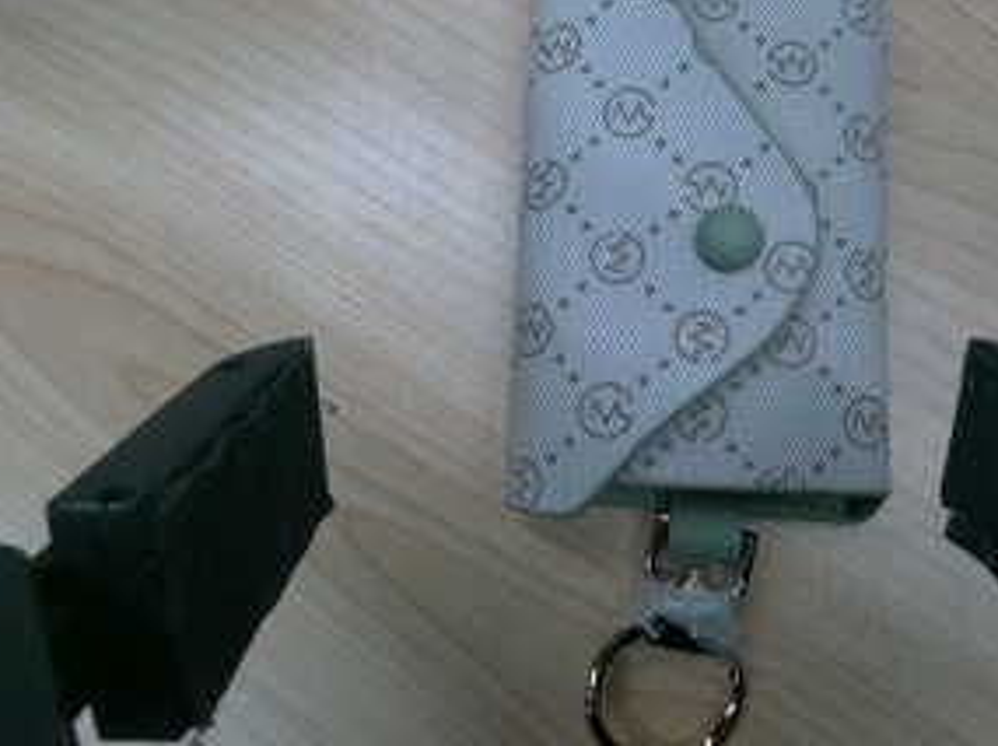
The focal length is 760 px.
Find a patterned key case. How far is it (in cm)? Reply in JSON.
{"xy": [705, 222], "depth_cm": 12.0}
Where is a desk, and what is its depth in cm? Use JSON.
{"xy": [92, 257], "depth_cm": 14.6}
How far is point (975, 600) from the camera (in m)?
0.14
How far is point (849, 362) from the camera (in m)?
0.12
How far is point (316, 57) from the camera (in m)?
0.15
